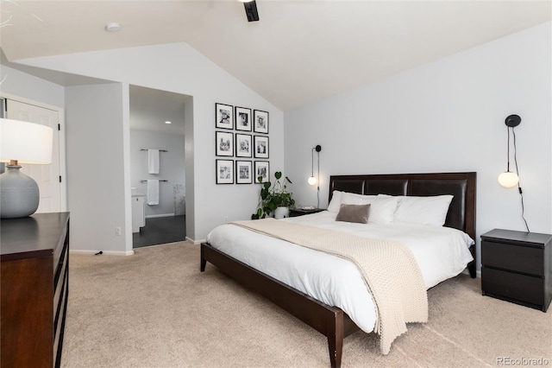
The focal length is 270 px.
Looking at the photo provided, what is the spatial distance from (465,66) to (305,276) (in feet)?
9.99

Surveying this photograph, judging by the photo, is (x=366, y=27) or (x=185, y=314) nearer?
(x=185, y=314)

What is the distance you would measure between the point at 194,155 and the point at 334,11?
295 centimetres

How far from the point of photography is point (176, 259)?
148 inches

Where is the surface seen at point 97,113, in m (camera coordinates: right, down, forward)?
(-2.64, -1.04, 4.01)

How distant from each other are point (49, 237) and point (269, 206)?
160 inches

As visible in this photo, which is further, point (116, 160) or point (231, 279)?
point (116, 160)

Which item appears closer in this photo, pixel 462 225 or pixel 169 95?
pixel 462 225

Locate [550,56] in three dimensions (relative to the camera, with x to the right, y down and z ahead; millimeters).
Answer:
(2572, -1191, 2529)

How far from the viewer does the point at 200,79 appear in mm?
4668

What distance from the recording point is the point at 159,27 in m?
3.63

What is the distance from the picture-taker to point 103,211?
4051 millimetres

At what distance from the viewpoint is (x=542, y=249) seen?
2.19 metres

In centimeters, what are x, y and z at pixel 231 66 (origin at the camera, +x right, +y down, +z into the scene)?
(-78, -206, 476)

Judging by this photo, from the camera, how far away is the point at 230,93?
502cm

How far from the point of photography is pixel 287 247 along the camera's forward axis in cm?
220

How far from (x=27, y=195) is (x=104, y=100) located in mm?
2724

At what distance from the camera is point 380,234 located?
2.53 metres

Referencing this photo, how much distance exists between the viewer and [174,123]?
689 centimetres

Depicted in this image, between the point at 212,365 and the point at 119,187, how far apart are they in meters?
3.24

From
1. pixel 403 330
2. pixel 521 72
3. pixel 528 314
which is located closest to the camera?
pixel 403 330

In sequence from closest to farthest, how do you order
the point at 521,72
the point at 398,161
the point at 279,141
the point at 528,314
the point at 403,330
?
the point at 403,330, the point at 528,314, the point at 521,72, the point at 398,161, the point at 279,141

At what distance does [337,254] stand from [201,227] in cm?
331
